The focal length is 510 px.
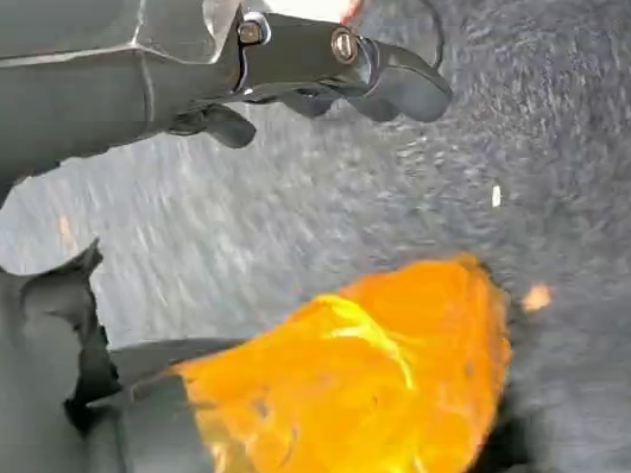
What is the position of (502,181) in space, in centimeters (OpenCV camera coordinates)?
(21.5, -6.4, 58.5)

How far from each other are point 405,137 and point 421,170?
4.6 centimetres

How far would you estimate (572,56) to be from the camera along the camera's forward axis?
0.551m

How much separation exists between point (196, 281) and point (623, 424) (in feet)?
1.878

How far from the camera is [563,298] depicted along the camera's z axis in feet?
1.846

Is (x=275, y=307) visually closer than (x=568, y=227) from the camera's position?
No

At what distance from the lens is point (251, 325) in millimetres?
725

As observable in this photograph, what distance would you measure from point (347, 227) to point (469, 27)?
0.281 meters

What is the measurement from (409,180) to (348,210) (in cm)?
8.8

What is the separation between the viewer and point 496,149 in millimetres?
586

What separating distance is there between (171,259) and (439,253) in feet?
1.327

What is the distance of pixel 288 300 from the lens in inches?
27.57

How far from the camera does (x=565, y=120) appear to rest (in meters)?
0.556

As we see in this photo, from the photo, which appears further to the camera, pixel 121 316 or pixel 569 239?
pixel 121 316

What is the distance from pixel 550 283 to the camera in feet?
1.861

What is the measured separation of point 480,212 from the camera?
59.6 cm

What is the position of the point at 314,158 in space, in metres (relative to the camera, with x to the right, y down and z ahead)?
(-0.001, -0.104, 0.681)

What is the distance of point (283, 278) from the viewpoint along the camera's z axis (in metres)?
0.703

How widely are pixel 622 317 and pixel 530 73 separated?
0.941 ft

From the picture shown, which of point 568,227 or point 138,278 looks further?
point 138,278

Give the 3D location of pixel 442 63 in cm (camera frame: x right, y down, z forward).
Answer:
(15.2, -20.7, 60.8)
